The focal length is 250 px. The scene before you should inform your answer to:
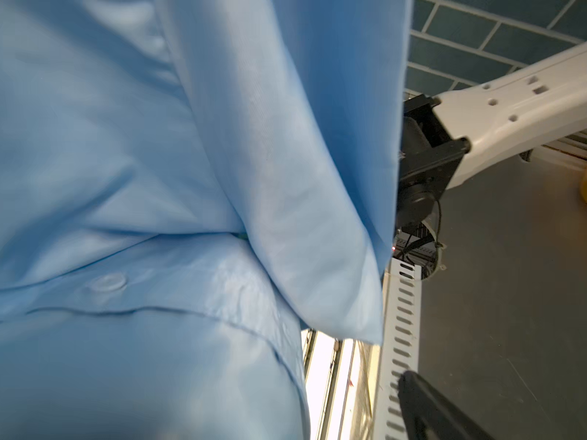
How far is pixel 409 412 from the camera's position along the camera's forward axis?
82mm

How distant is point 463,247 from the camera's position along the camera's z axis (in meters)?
0.358

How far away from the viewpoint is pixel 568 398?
283 mm

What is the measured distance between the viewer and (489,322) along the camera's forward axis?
0.310m

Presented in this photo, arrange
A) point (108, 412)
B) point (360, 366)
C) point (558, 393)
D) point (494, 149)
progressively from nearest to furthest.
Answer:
point (108, 412)
point (494, 149)
point (360, 366)
point (558, 393)

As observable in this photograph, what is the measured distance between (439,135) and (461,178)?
0.047 metres

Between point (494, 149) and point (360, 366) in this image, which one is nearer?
point (494, 149)

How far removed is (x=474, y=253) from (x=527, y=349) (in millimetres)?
116

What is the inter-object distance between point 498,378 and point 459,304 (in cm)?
7.7

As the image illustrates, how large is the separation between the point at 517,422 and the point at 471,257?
0.572 ft

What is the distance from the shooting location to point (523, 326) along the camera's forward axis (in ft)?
1.038

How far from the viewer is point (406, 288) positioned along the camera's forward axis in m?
0.307

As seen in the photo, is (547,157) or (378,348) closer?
(378,348)

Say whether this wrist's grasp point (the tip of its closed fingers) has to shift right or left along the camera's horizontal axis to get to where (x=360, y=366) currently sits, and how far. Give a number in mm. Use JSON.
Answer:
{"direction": "right", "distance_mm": 75}

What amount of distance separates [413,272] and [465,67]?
36.7 cm

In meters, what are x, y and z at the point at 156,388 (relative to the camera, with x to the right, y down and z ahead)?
(-0.046, 0.053, 0.077)

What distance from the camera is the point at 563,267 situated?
37.6 centimetres

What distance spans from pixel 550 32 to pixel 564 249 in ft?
0.987

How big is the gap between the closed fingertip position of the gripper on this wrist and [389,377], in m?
0.217

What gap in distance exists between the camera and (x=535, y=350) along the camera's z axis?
30.3 cm

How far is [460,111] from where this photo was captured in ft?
0.701

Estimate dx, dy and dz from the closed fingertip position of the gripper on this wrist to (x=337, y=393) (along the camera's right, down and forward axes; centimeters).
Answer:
(4.9, 10.6, 14.7)

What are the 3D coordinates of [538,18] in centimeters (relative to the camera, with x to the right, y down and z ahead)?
(34.8, -26.9, 40.0)

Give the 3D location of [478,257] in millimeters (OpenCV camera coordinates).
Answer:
(253, 51, 355)

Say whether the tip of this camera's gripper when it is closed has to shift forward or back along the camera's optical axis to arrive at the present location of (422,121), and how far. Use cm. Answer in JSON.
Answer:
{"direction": "forward", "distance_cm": 13.2}

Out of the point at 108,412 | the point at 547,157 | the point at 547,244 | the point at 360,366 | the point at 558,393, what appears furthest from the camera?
the point at 547,157

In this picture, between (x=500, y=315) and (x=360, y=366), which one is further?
(x=500, y=315)
